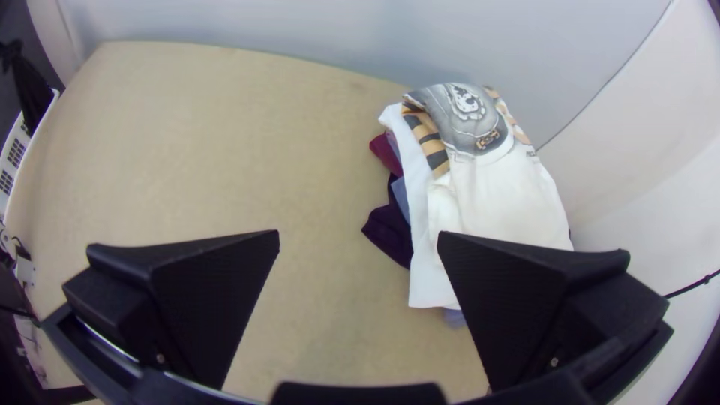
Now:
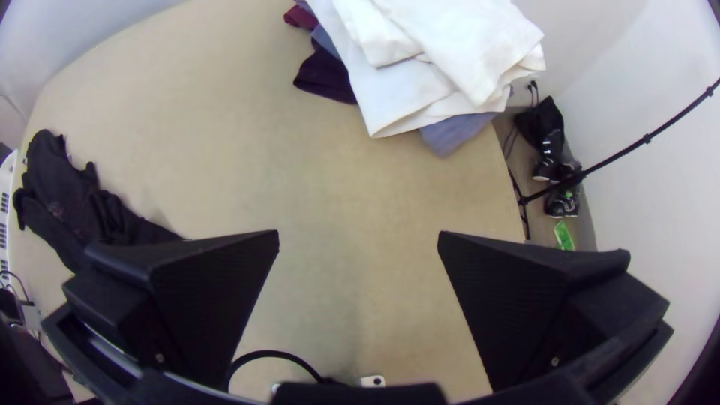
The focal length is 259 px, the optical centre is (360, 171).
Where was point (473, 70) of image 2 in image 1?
hidden
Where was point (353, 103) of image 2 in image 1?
[405, 268]
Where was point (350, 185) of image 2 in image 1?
[379, 333]
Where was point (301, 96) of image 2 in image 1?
[364, 243]
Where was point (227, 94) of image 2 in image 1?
[297, 210]
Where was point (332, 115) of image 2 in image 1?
[384, 272]
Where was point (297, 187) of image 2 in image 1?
[338, 323]
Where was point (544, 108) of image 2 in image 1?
hidden
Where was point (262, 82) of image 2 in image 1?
[333, 214]
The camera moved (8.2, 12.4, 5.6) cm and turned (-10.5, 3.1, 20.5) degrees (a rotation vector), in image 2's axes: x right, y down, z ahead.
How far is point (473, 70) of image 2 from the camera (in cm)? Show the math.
In image 1: hidden, so can't triangulate
Depth by eye ≈ 18.6 cm
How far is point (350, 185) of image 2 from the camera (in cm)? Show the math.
In image 1: (379, 333)
Lens distortion: too large to triangulate
Depth by eye ≈ 27.0 cm
